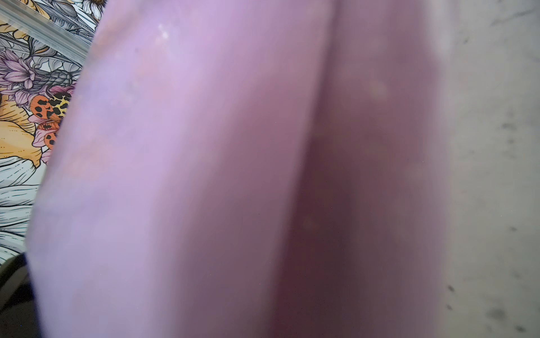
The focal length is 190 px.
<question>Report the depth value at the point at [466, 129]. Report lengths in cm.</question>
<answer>7.0cm</answer>
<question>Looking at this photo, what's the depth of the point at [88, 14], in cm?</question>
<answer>44.5cm</answer>
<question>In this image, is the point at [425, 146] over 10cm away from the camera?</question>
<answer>no</answer>
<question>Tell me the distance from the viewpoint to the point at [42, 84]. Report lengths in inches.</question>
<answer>18.7in</answer>
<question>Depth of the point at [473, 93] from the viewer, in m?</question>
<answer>0.071m</answer>
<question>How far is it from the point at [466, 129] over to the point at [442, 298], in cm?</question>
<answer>5.7cm</answer>
